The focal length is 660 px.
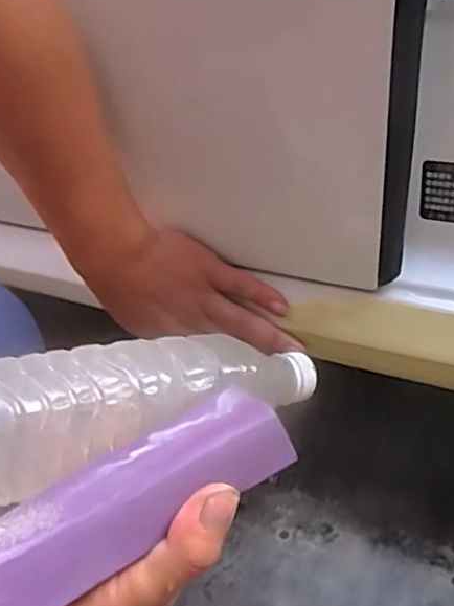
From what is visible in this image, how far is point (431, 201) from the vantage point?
44.4 cm

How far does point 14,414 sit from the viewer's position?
30.6cm

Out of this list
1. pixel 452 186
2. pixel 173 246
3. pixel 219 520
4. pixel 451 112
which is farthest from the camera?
pixel 451 112

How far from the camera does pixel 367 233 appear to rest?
1.555ft

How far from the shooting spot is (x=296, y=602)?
0.591m

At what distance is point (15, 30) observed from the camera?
33.8 centimetres

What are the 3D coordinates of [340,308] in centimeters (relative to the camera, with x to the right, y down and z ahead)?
(8.1, 0.4, 47.2)

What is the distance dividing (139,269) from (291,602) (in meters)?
0.336

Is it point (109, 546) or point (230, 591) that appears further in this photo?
point (230, 591)

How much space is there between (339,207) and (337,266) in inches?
1.79

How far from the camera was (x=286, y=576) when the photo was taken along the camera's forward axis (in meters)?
0.614

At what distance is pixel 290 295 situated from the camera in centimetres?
48.6

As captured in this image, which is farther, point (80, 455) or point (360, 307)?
point (360, 307)

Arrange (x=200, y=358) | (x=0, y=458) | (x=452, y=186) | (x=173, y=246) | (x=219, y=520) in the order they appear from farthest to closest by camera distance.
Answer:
(x=173, y=246)
(x=452, y=186)
(x=200, y=358)
(x=0, y=458)
(x=219, y=520)

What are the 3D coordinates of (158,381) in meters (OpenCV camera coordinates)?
(-0.036, 0.041, 0.348)

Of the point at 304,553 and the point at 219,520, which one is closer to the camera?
the point at 219,520

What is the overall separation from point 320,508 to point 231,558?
0.333 ft

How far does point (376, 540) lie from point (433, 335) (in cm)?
27.4

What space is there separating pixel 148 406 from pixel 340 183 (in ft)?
0.771

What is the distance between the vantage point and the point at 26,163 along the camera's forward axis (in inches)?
15.45

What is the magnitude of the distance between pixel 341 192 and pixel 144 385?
0.739 ft

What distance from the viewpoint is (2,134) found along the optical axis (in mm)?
376

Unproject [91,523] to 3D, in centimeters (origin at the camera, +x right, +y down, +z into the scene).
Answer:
(-5.6, 9.2, 27.9)
